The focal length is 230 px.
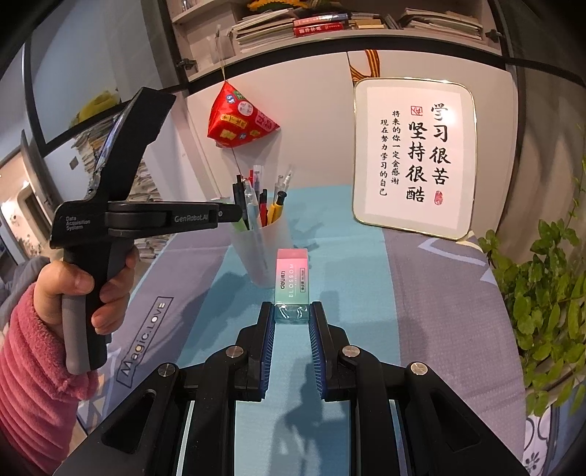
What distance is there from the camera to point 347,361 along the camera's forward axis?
0.236 feet

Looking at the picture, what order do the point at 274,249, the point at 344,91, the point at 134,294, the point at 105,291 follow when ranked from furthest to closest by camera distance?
the point at 344,91 > the point at 134,294 > the point at 274,249 > the point at 105,291

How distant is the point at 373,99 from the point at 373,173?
0.397ft

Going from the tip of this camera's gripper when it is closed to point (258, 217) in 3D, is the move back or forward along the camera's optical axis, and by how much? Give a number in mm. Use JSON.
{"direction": "forward", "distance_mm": 95}

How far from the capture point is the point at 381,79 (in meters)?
0.254

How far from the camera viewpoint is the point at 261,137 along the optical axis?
59.3 centimetres

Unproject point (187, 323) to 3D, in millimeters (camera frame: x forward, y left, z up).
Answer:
(273, 141, -99)

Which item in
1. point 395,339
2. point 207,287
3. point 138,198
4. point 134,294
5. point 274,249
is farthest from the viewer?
point 138,198

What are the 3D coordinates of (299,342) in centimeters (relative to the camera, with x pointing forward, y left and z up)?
(22.5, -0.8, -9.8)

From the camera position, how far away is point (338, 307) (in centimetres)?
24.8

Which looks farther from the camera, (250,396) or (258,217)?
(258,217)

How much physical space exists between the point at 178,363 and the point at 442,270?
35.4cm

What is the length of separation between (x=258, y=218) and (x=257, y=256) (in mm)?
49

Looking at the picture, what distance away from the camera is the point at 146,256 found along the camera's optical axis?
1329 millimetres

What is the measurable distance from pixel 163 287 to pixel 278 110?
0.540 meters

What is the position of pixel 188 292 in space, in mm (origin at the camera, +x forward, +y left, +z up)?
(317, 157, -65)

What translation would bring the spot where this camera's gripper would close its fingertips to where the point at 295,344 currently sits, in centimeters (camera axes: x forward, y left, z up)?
(9.5, -0.3, -6.3)

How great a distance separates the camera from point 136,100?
88 millimetres

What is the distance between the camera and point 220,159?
0.705m

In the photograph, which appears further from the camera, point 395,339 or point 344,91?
point 344,91

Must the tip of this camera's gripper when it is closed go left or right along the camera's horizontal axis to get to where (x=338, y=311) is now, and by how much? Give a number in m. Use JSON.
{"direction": "right", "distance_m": 0.052}

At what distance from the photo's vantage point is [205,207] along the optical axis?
14.1 centimetres

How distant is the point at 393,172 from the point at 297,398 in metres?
0.316

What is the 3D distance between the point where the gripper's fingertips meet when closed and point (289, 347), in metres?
0.115

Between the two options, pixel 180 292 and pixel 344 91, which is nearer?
pixel 180 292

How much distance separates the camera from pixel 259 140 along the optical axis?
63.1cm

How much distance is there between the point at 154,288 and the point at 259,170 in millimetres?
272
